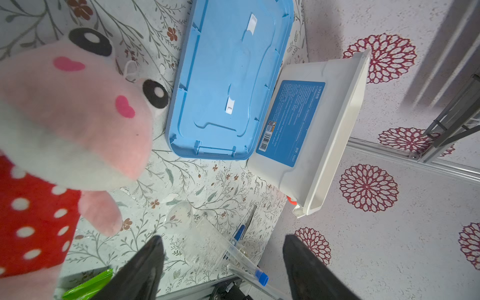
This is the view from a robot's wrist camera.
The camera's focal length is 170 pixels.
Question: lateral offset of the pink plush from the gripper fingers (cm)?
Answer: Left by 9.2cm.

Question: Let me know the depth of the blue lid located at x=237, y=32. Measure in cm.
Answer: About 28.2cm.

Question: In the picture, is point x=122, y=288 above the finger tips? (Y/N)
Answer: N.

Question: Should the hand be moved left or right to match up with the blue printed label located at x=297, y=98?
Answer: Right.

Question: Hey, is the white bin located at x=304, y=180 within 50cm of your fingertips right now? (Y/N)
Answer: Y.

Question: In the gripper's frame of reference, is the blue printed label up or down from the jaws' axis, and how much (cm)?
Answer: Up by 1.3cm.

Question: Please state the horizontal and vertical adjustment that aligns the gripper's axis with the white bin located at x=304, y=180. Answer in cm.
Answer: Right by 16.1cm, then down by 11.6cm.

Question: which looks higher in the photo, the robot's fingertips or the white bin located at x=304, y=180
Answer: The white bin located at x=304, y=180.

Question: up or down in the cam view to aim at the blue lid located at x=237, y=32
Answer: Up.

